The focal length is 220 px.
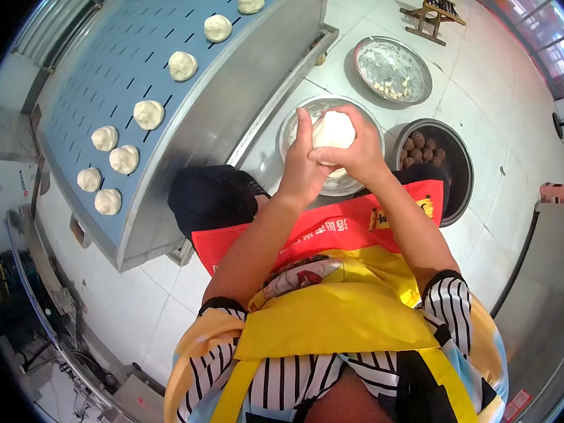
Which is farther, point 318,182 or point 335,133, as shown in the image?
point 318,182

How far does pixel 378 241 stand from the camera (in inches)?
18.08

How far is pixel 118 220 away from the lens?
43.3 cm

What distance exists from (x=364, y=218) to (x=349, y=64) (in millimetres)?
749

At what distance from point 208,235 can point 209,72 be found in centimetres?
33.4

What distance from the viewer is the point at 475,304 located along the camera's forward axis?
0.18m

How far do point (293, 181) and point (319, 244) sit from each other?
24.8 centimetres

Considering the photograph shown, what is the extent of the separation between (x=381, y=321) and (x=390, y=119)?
2.906 feet

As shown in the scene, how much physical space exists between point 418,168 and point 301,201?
0.38m

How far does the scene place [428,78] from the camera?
678 millimetres

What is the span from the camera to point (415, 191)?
1.351 feet

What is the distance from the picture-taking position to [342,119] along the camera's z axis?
246 millimetres

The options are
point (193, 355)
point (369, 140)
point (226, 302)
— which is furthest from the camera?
point (226, 302)

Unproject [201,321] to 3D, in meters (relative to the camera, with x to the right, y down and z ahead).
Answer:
(-0.105, 0.140, 0.238)

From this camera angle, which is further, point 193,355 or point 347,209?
point 347,209

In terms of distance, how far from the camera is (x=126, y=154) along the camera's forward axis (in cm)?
36.9

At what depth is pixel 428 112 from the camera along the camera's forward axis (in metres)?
0.78

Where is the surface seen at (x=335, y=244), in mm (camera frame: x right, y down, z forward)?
(126, 78, 495)

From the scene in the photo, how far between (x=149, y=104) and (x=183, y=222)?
27.0cm

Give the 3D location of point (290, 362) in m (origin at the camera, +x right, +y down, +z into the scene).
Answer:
(0.005, 0.155, 0.181)

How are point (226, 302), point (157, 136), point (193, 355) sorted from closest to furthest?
point (193, 355)
point (226, 302)
point (157, 136)

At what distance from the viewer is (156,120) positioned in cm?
38.5
